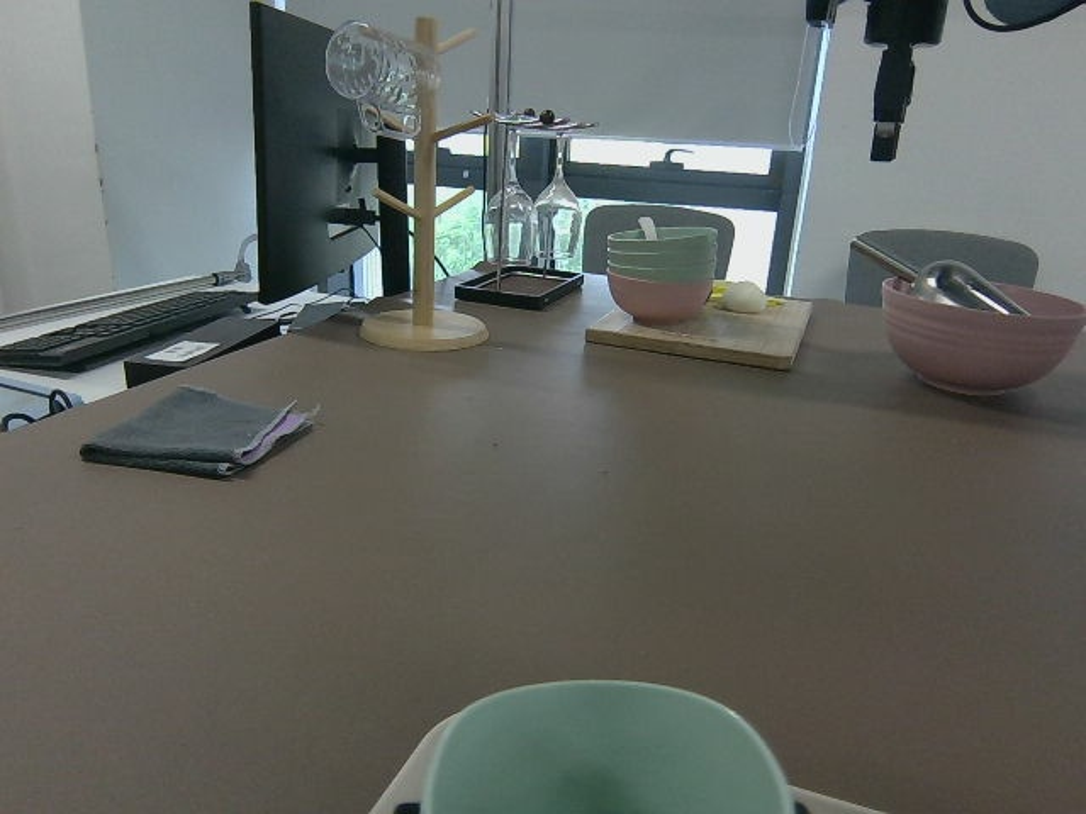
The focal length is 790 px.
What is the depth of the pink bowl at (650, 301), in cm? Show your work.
Physical span ≈ 11.0 cm
Edges: (613, 297), (704, 303)
Apparent span = √((704 - 613)² + (303 - 297)²) = 91 px
Distance = focal length × physical span / apparent span = 790 × 11.0 / 91 = 95.5 cm
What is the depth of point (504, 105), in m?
1.222
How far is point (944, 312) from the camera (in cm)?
75.7
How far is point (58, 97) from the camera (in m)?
1.799
